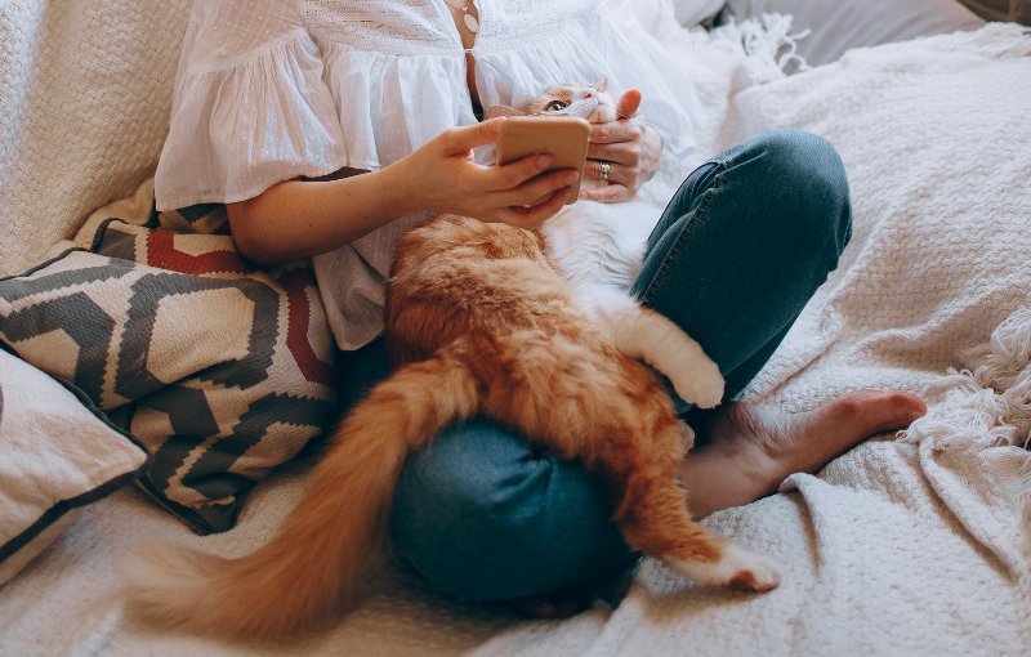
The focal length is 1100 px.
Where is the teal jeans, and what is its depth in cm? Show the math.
Pixel: (684, 277)
Opposite edges: (429, 582), (835, 153)
Size in pixels = sqrt((835 - 429)^2 + (582 - 153)^2) = 591 px
Actual size: about 49.3 cm
Depth = focal length * actual size / size in pixels = 1100 * 49.3 / 591 = 91.8 cm
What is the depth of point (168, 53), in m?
1.092
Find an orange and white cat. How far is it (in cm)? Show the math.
Pixel: (442, 380)
Opposite edges: (133, 591), (690, 339)
Size in pixels = sqrt((690 - 133)^2 + (591 - 339)^2) = 611 px
Actual size: about 49.0 cm
Depth = focal length * actual size / size in pixels = 1100 * 49.0 / 611 = 88.2 cm
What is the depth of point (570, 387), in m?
0.868
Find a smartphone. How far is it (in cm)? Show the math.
Pixel: (547, 142)
Opposite edges: (499, 133), (587, 151)
Size in pixels = sqrt((587 - 499)^2 + (151 - 133)^2) = 90 px
Actual size: about 7.0 cm
Depth = focal length * actual size / size in pixels = 1100 * 7.0 / 90 = 85.6 cm
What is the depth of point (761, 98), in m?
1.385
